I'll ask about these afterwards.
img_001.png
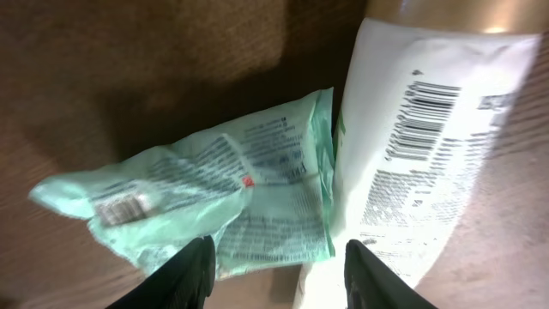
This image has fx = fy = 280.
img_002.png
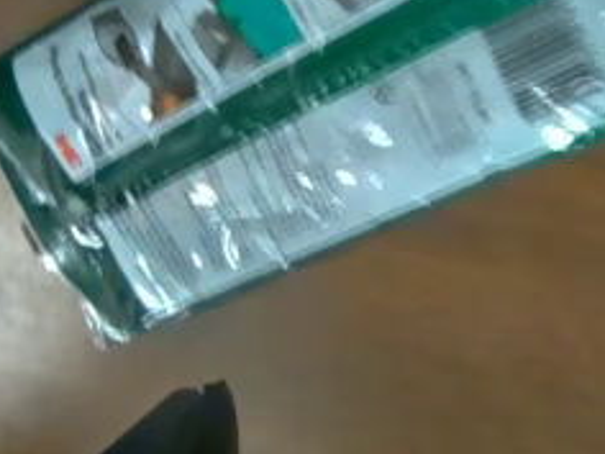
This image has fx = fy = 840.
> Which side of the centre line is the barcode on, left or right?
Right.
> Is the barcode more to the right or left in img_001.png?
Right.
